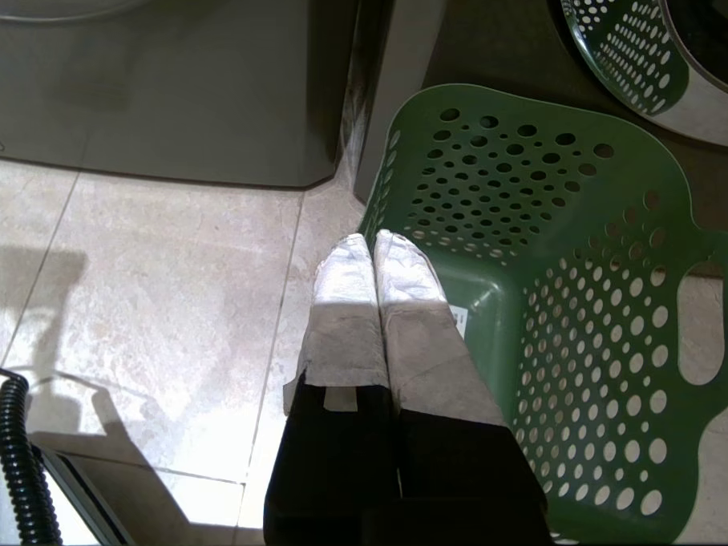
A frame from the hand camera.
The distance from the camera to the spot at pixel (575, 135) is 51.7 centimeters.
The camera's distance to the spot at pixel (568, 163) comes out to 55.0 centimeters.
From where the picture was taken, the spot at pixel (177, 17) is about 47.4 centimeters away.
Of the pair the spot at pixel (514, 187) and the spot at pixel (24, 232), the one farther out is the spot at pixel (24, 232).
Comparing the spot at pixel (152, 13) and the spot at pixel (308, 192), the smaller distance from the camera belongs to the spot at pixel (152, 13).
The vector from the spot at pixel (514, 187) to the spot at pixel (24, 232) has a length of 64.8 centimeters.
